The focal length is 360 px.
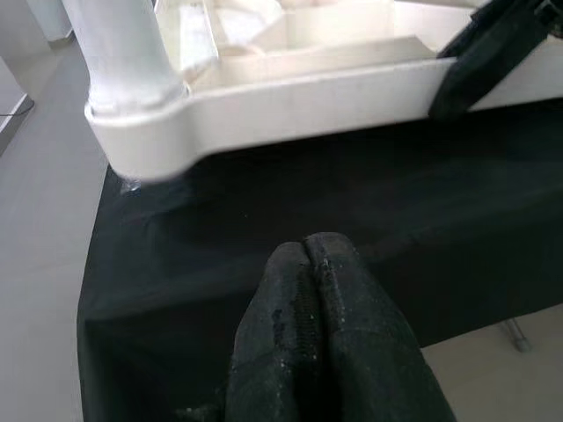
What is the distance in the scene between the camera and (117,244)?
20.2cm

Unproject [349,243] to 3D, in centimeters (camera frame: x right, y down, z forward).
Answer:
(1.8, 0.9, 9.5)

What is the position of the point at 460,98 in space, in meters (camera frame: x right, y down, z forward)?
(0.100, -0.063, 0.201)

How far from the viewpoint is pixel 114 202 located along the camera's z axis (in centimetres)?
22.3

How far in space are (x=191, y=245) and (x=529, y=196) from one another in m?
0.199

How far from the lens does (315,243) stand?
3.43 inches

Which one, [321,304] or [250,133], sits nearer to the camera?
[321,304]

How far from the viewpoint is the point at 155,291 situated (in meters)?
0.181

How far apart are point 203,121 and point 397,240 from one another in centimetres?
12.3

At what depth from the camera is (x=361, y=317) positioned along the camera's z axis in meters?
0.062

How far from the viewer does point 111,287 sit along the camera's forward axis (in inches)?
7.24

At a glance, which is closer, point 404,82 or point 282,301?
point 282,301

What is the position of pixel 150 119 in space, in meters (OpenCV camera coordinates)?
(-0.065, -0.045, 0.176)

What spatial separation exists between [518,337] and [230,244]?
88.7 centimetres

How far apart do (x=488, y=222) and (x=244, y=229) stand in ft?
0.462

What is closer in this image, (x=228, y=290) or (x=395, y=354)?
(x=395, y=354)

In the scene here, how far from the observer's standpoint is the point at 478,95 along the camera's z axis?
7.84 inches

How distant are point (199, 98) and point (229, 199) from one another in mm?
64

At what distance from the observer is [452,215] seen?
0.204m

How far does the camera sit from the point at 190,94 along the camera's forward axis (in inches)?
7.84
